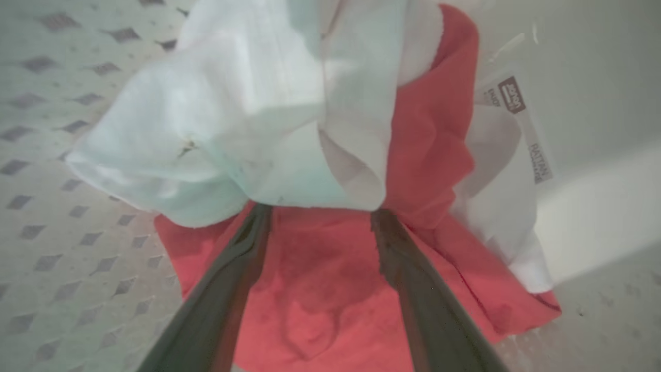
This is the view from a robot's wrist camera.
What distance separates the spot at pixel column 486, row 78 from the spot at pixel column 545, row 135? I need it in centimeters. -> I'd say 4cm.
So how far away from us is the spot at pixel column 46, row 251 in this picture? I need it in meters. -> It's roughly 0.09m from the lens.
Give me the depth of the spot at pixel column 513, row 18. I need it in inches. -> Depth: 4in.
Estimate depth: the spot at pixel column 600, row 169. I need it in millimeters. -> That's 113mm.
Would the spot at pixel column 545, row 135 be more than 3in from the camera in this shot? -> Yes
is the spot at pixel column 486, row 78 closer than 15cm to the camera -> Yes
